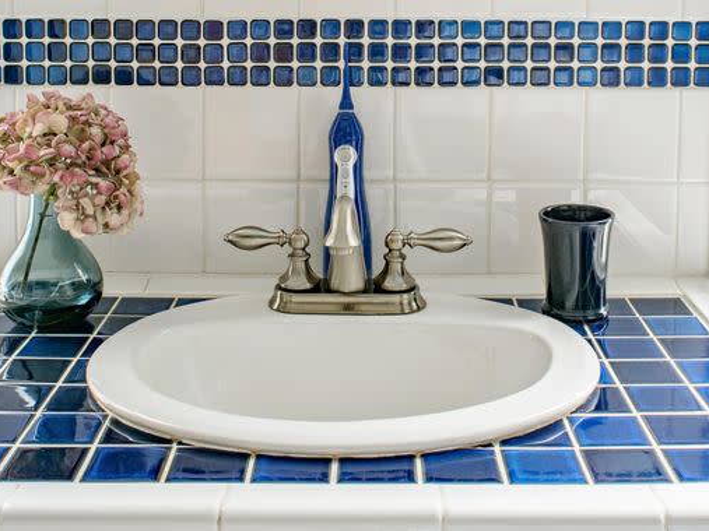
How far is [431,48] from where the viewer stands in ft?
5.93

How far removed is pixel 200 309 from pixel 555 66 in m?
0.58

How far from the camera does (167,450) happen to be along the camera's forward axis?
1.24 m

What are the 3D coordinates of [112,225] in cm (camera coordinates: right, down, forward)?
(-28, -5, 158)

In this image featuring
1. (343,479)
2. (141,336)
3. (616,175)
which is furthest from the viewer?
(616,175)

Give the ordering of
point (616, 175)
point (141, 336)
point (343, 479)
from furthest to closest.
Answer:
point (616, 175) > point (141, 336) > point (343, 479)

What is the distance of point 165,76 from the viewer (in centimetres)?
182

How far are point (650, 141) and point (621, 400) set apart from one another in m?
0.56

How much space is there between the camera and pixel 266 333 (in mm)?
1619

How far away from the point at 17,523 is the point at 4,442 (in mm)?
165

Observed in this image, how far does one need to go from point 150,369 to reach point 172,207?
1.22ft

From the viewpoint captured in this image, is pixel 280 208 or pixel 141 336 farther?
pixel 280 208

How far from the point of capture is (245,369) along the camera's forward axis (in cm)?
161

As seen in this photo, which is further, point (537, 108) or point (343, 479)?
point (537, 108)

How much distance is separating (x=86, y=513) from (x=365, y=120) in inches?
33.5

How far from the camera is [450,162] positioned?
1.84m

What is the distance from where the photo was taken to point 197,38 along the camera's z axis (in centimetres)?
181

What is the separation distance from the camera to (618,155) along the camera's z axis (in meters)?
1.84

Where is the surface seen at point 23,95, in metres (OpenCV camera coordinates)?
(-0.45, -0.23, 1.83)

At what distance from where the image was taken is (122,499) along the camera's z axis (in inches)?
44.1

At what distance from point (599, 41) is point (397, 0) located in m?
0.27

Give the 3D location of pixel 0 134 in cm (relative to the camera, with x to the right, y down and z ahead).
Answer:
(-41, -15, 157)
